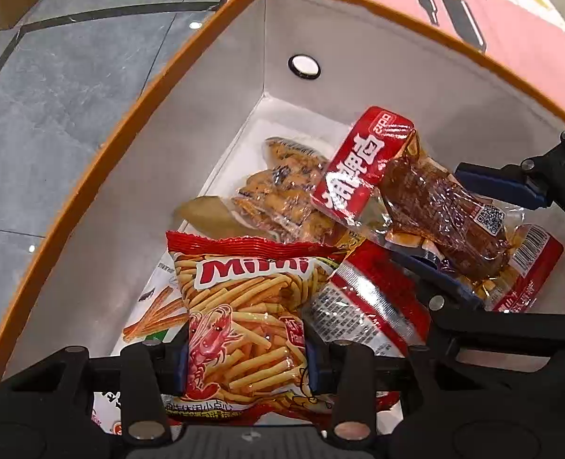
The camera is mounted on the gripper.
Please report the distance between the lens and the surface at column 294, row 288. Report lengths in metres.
0.129 m.
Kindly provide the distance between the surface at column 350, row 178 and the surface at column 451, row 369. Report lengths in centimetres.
11.5 cm.
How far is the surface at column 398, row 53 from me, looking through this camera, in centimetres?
18.0 cm.
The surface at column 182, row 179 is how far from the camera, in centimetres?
19.3 cm.
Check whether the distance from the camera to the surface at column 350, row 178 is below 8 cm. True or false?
False.
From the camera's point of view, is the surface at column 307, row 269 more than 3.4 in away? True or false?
True.
